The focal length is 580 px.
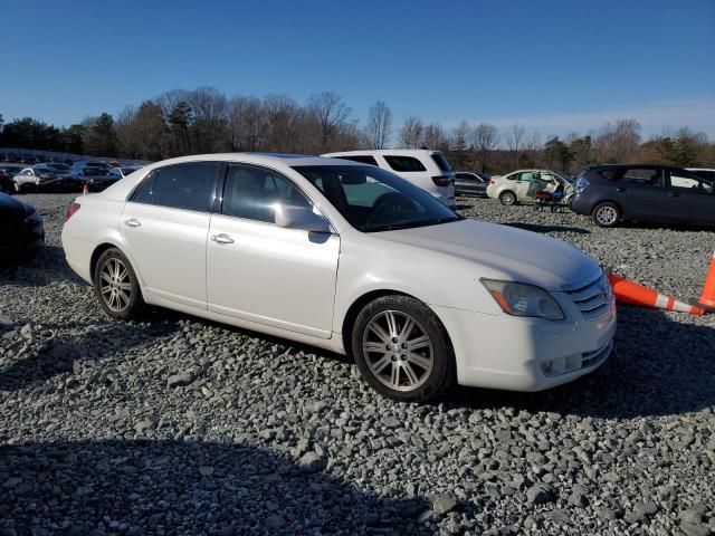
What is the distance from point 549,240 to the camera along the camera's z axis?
172 inches

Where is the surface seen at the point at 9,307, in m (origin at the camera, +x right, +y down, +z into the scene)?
(-3.44, 0.39, 5.72)

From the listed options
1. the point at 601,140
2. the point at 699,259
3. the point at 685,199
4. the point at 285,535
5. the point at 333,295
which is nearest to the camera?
the point at 285,535

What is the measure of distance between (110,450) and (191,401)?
682 millimetres

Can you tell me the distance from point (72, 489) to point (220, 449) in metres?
0.73

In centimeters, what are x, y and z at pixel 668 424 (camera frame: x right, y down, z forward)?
(186, 94, 345)

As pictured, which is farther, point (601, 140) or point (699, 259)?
point (601, 140)

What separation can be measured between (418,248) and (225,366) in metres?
1.68

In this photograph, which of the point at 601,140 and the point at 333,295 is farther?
the point at 601,140

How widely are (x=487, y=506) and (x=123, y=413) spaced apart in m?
2.20

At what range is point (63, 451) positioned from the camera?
3064 mm

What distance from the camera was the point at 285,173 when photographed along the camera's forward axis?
429cm

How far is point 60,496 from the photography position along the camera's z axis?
8.70ft

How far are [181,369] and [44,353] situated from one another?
3.62ft

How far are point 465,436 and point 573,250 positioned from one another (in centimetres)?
171

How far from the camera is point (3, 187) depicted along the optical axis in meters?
30.2

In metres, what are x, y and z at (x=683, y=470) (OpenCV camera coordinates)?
(1.68, 1.05, 2.98)

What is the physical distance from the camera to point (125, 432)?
3.28 meters

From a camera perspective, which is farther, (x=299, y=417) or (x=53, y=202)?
(x=53, y=202)

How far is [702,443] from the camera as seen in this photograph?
128 inches

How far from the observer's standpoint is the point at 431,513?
8.52 ft

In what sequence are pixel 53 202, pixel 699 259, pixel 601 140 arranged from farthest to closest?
pixel 601 140 → pixel 53 202 → pixel 699 259

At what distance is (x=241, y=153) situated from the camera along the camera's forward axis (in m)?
4.82
